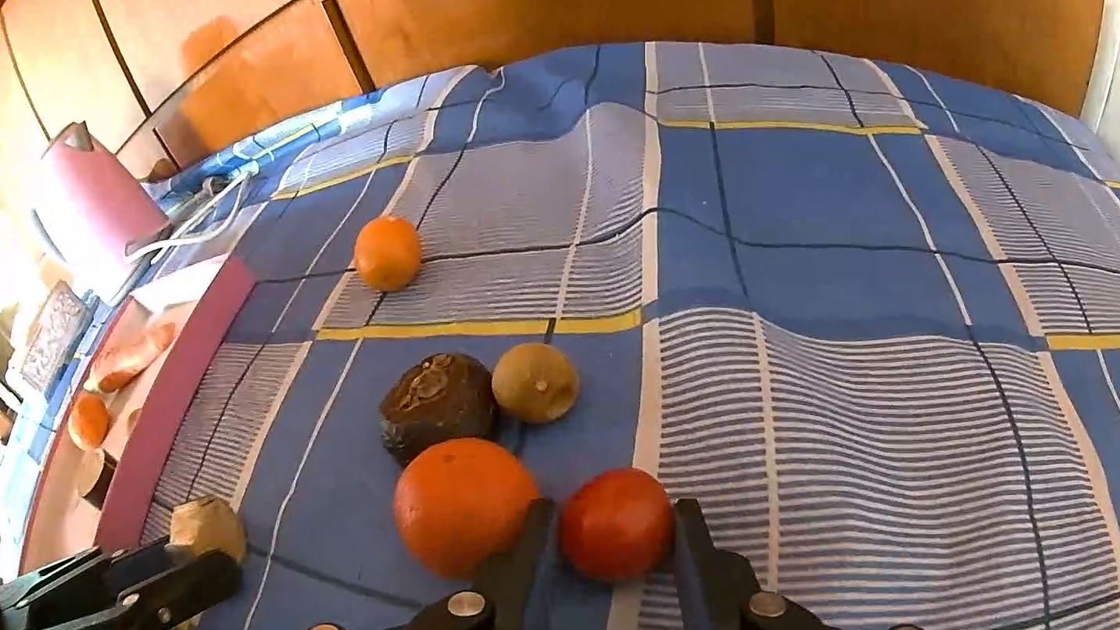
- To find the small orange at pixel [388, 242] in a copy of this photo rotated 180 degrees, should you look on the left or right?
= right
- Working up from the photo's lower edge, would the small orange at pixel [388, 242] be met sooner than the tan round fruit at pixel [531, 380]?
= no
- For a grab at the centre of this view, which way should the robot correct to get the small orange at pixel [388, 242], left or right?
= left
